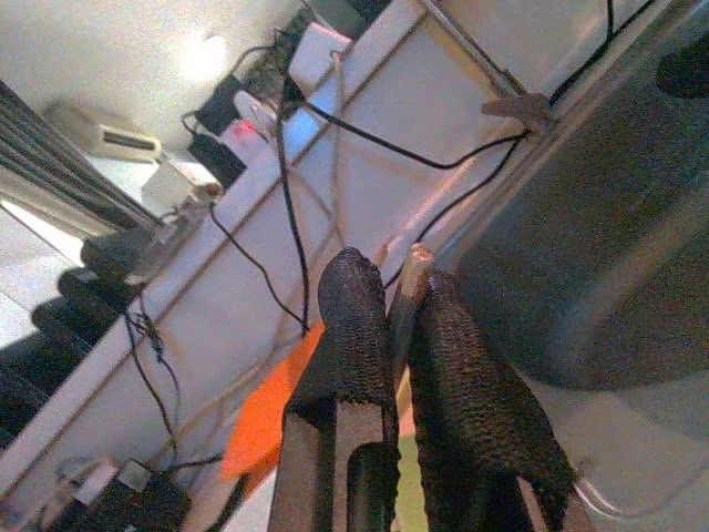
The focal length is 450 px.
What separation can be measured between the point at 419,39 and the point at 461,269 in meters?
0.29

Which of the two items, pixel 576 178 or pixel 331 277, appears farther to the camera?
pixel 576 178

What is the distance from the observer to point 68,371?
64.8 centimetres

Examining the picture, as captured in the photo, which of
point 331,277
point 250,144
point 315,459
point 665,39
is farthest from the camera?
point 250,144

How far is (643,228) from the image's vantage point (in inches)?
19.56

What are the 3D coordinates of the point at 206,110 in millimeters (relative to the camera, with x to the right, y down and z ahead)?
(-202, -208, 585)

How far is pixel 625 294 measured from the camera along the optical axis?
0.49 metres

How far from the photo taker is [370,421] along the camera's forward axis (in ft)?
0.20

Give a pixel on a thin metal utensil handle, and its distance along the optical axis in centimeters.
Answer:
(412, 269), 8.2 centimeters

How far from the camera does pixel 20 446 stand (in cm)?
60.2

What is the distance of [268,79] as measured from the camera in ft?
1.89

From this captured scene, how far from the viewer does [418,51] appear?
538 millimetres

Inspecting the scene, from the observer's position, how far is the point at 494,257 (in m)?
0.49

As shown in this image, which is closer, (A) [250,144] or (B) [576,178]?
(B) [576,178]

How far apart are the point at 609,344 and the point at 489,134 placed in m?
0.28

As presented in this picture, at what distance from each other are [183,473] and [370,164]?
48.0 cm

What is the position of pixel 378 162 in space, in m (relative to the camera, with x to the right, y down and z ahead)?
(0.022, -0.132, 0.557)

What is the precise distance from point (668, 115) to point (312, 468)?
567 mm
